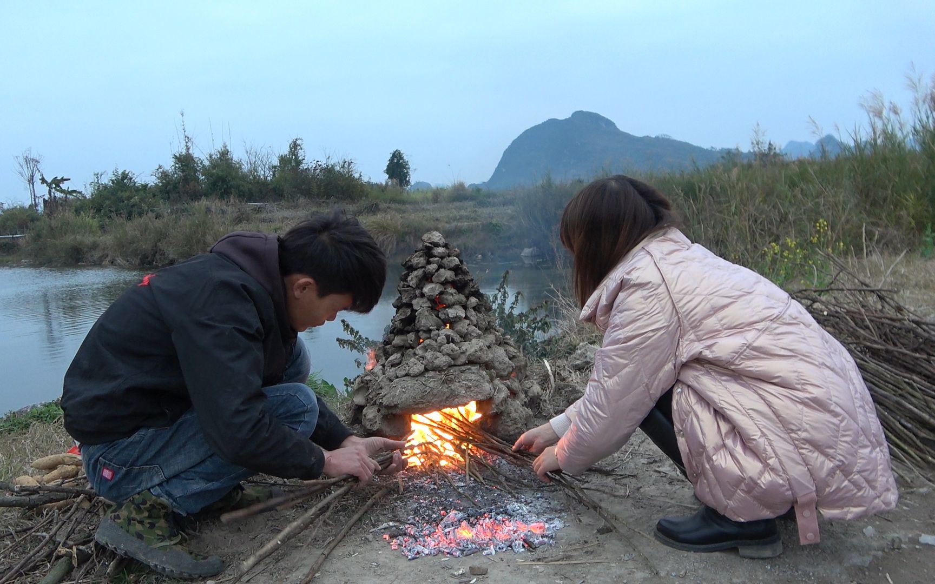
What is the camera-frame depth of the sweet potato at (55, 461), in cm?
309.8
